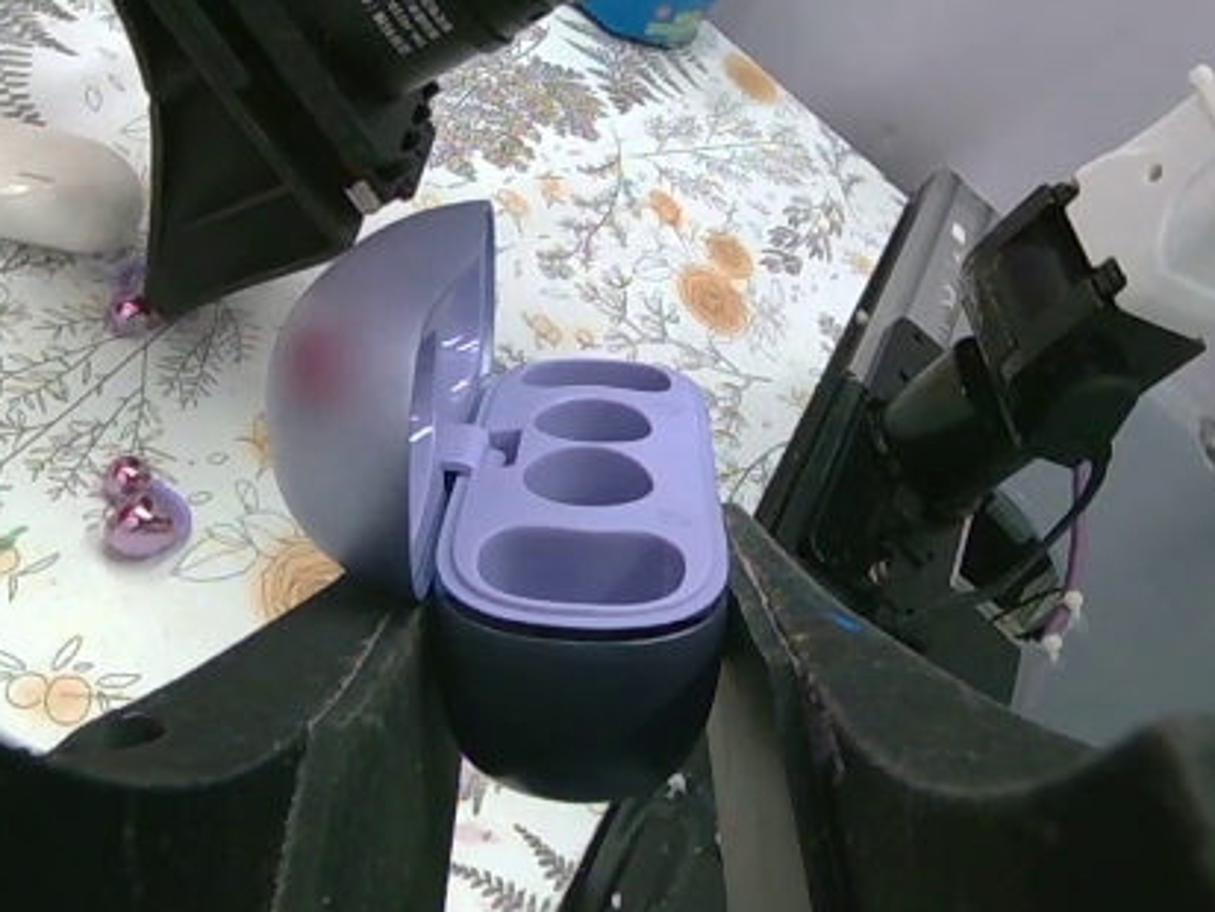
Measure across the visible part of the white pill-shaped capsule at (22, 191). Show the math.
Actual size ≈ 3.6 cm
Opposite edges: (13, 240), (35, 128)
Apparent size = √((35 − 13)² + (240 − 128)²) = 114 px
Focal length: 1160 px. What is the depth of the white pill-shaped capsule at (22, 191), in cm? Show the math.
Depth = focal length × actual size / apparent size = 1160 × 3.6 / 114 = 36.6 cm
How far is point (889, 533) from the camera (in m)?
0.50
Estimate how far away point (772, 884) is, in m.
0.08
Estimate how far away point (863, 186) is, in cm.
70.0
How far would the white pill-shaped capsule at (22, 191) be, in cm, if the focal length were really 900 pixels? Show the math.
Depth = focal length × actual size / apparent size = 900 × 3.6 / 114 = 28.4 cm
